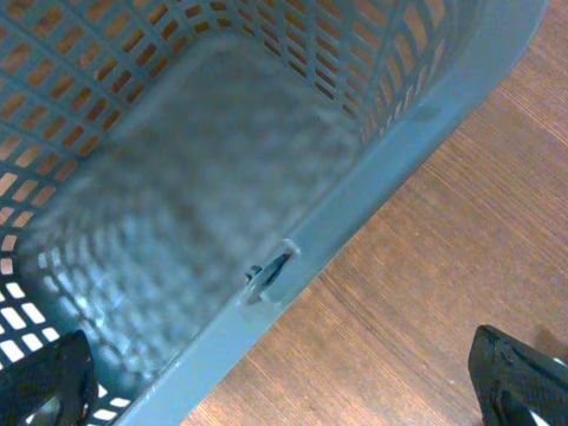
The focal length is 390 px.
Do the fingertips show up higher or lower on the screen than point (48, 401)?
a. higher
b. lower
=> a
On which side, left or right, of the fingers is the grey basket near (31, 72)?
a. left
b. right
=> a
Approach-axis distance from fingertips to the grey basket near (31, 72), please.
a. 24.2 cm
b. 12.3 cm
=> a
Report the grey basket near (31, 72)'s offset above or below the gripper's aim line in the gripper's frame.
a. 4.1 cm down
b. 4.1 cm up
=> b
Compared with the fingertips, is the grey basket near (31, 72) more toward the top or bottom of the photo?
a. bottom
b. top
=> b
